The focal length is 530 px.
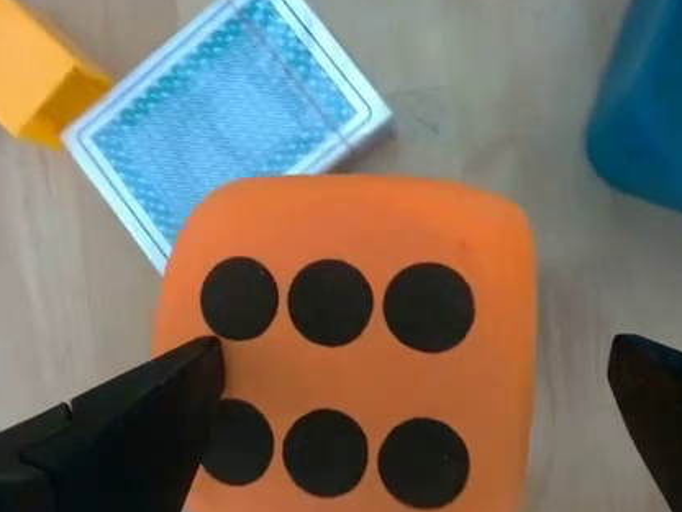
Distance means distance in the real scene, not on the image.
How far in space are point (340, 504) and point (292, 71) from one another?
0.113 meters

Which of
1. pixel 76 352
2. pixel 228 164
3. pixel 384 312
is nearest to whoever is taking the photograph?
pixel 384 312

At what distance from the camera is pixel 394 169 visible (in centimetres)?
16.7

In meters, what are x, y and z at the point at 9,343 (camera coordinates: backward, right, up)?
(-0.181, -0.111, -0.029)

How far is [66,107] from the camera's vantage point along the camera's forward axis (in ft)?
0.535

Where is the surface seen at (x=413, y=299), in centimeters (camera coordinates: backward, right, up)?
(-8.9, 1.2, -0.7)

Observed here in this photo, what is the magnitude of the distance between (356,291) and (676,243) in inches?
4.88

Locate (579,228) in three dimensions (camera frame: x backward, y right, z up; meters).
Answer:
(-0.163, 0.075, 0.008)

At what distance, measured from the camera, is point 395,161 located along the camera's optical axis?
0.167 m

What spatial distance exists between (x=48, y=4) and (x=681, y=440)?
20.7 centimetres

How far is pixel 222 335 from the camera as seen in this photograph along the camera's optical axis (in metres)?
0.095

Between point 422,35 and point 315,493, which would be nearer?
point 315,493

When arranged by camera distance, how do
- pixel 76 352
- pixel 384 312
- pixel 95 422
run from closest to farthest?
pixel 95 422 < pixel 384 312 < pixel 76 352

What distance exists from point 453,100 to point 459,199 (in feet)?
0.283

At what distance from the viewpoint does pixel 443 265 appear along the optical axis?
88 mm

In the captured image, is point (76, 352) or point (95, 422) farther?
point (76, 352)

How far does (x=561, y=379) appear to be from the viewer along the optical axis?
166 millimetres

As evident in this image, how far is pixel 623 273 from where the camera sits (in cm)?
16.2

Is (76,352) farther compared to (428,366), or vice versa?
(76,352)

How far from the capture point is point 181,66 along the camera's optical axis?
153 mm

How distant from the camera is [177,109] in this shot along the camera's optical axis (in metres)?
0.154

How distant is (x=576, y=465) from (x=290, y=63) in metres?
0.152

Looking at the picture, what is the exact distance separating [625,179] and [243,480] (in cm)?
13.0
